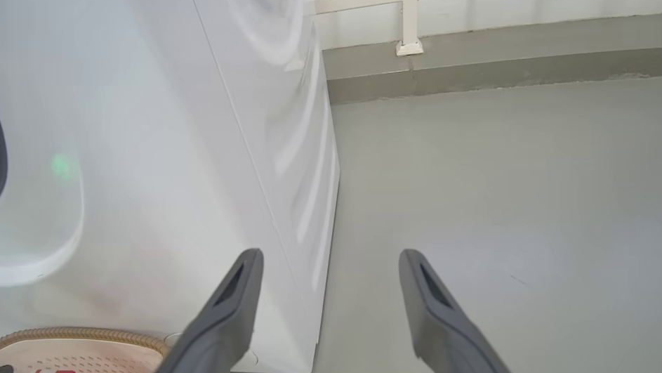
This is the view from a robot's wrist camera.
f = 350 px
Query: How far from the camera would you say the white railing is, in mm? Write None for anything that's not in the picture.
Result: 967mm
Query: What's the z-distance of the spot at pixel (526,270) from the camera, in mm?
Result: 498mm
